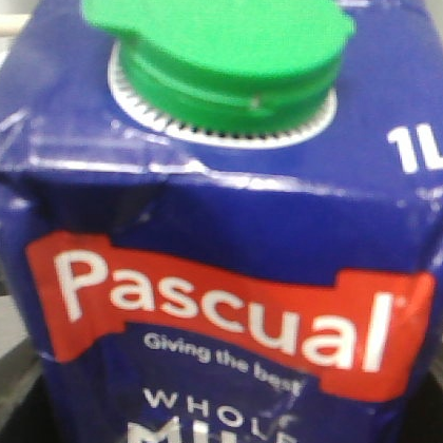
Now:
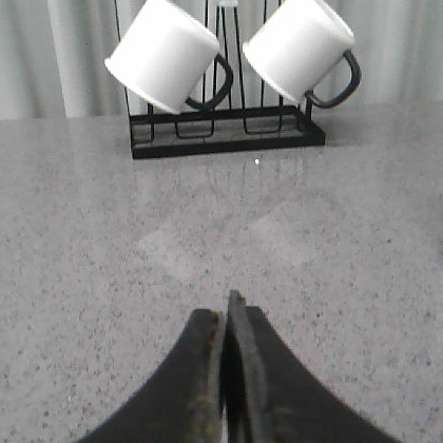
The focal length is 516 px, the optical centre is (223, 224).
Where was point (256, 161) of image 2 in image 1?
hidden
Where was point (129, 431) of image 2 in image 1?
on the gripper
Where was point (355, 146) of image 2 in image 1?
hidden
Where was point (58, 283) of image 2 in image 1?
out of view
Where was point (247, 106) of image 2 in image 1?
hidden
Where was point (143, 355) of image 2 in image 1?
out of view
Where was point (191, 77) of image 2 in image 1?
hidden
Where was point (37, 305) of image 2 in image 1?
out of view
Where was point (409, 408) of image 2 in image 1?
out of view
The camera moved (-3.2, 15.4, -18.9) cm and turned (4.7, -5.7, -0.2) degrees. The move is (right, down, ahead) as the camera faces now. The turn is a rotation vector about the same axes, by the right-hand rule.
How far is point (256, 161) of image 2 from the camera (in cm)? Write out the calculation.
Same point in image 1: hidden, so can't triangulate
Estimated depth ≈ 56.7 cm
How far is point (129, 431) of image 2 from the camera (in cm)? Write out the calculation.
Same point in image 1: it moves with the camera, so can't triangulate
Estimated depth ≈ 6.8 cm
